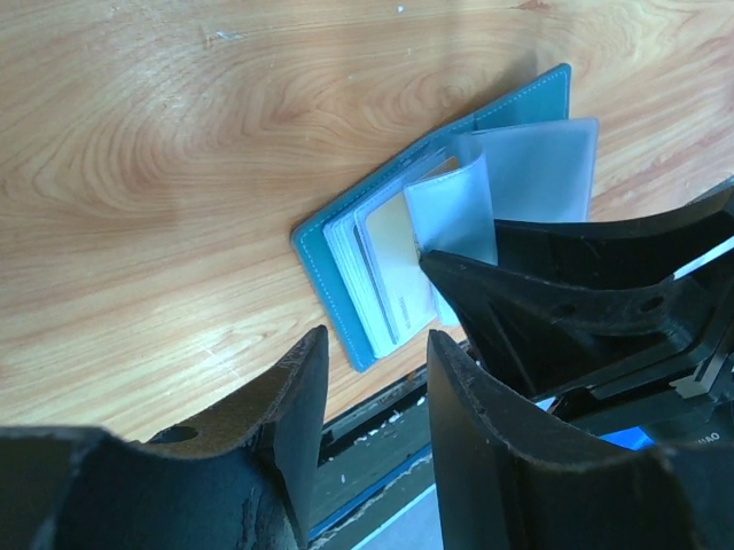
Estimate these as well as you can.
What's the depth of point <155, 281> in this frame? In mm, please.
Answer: 170
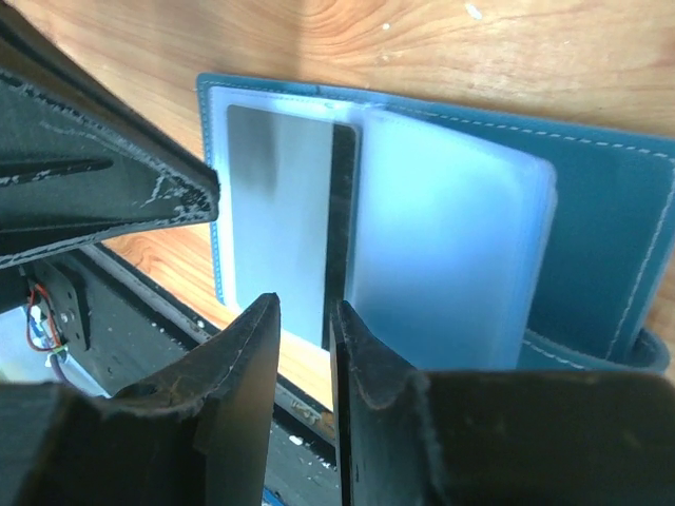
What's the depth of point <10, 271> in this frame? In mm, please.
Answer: 351
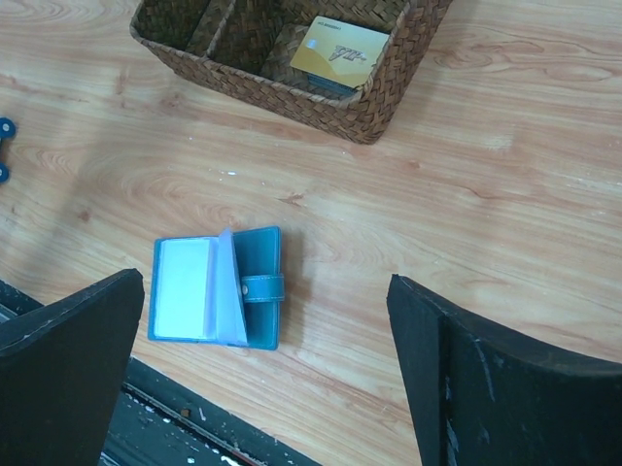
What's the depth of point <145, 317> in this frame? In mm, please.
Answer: 419
